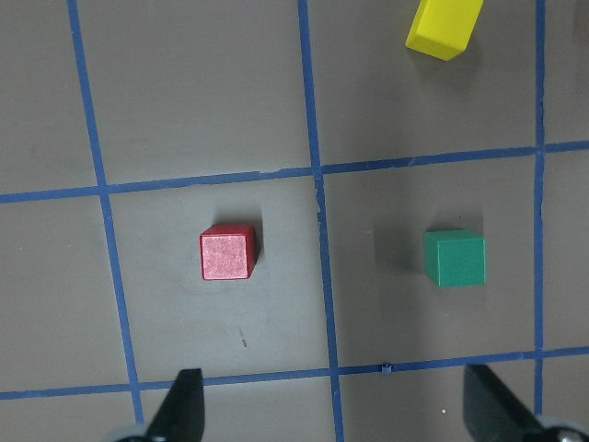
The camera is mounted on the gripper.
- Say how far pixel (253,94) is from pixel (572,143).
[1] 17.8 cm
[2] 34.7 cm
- [2] 34.7 cm
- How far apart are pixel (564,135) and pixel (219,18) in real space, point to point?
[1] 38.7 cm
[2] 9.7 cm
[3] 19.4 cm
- [1] 38.7 cm
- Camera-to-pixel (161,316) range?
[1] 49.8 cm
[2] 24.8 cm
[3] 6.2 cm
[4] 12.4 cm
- [1] 49.8 cm
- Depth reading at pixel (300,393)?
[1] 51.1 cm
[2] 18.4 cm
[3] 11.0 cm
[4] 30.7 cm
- [1] 51.1 cm
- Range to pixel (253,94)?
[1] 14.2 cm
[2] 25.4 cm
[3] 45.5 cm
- [3] 45.5 cm
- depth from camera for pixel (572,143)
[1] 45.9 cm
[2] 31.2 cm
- [1] 45.9 cm
